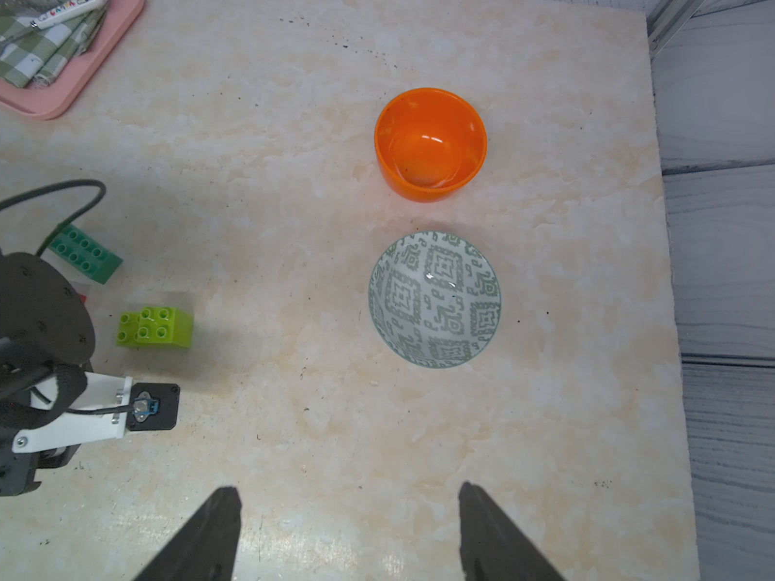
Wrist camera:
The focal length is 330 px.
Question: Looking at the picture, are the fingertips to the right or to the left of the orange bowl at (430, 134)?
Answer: Left.

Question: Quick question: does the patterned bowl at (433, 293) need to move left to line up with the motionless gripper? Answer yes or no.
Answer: Yes.

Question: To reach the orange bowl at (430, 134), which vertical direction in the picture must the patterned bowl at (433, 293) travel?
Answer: Up.

